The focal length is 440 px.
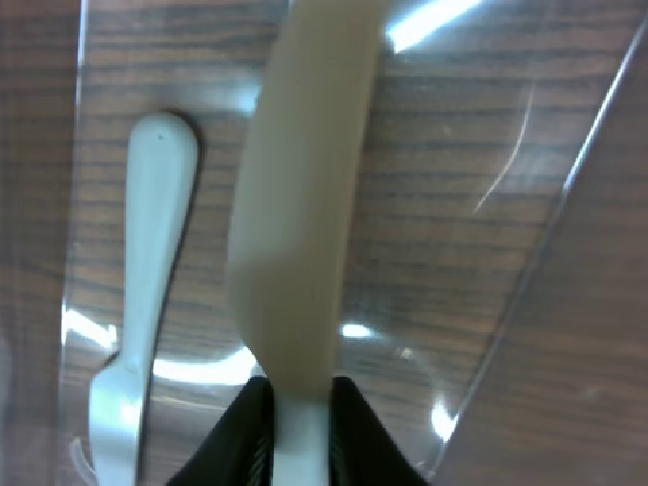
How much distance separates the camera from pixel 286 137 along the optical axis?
131mm

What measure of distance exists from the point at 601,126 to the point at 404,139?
0.059m

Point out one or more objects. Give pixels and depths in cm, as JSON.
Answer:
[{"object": "white plastic utensil", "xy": [299, 203], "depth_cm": 13.5}, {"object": "pale blue knife", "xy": [143, 270], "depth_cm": 15.4}]

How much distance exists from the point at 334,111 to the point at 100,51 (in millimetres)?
76

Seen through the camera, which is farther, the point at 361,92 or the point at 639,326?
the point at 639,326

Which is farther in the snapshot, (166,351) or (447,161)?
(166,351)

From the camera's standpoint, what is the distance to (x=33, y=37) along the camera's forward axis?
13.1cm

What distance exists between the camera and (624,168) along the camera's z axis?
0.142m

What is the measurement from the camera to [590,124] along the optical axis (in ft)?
0.450

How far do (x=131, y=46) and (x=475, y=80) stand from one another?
0.106m

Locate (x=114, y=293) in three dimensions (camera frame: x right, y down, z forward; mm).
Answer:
(-80, 19, 162)

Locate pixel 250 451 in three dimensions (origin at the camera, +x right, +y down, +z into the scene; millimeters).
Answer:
(-11, 31, 64)

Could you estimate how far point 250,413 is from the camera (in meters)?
0.073

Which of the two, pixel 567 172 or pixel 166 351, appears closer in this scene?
pixel 567 172

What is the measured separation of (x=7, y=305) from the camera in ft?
0.542

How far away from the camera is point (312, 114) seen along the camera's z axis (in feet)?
0.425

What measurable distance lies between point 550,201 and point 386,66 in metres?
0.068

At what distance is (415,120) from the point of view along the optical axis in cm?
13.8
